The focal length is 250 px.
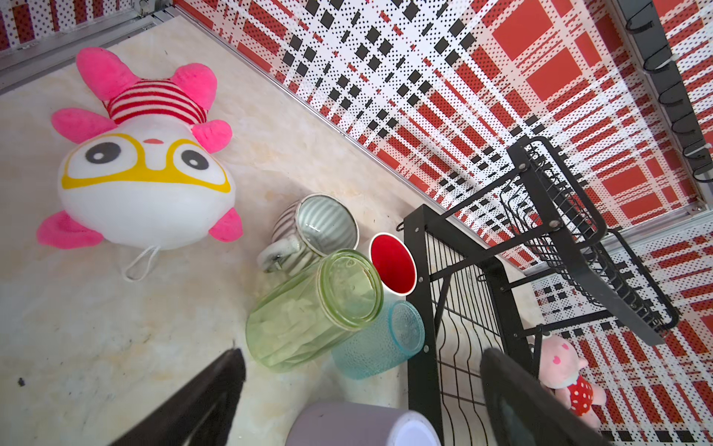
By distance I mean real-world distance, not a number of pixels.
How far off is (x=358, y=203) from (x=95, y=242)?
0.347 metres

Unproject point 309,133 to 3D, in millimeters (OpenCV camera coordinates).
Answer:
(-97, -154, 478)

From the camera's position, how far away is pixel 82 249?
0.694ft

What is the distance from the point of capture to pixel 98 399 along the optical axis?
18.1 cm

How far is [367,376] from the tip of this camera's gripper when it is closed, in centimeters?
23.4

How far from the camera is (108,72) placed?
233 millimetres

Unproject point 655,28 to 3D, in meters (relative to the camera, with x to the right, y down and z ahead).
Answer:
(0.444, -0.270, 0.375)

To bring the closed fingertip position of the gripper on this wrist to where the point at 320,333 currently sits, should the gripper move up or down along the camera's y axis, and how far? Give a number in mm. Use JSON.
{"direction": "down", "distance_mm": 31}

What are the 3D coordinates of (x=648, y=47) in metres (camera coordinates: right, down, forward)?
(0.455, -0.256, 0.394)

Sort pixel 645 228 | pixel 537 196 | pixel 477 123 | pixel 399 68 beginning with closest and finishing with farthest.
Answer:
pixel 537 196 < pixel 399 68 < pixel 477 123 < pixel 645 228

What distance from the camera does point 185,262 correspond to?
0.832 feet

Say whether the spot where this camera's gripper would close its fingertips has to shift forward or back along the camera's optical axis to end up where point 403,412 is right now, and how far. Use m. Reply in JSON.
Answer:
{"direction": "forward", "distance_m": 0.095}

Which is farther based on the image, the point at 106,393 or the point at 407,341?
the point at 407,341

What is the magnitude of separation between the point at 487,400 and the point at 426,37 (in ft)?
1.735

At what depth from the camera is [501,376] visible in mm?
81

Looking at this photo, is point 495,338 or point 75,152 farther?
point 495,338

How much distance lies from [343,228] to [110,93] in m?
0.266

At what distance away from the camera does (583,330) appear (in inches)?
28.98

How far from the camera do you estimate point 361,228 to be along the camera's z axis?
445mm

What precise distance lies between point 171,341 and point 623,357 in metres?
0.981

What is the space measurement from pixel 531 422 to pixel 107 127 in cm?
33.2

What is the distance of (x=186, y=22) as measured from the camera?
411mm

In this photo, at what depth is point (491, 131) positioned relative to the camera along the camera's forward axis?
575 mm

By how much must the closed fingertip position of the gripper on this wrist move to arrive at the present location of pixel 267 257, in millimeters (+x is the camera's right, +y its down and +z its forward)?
(-92, -16, 153)

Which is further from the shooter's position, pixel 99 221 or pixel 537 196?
pixel 537 196

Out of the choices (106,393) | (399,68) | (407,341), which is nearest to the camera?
(106,393)

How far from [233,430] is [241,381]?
178 millimetres
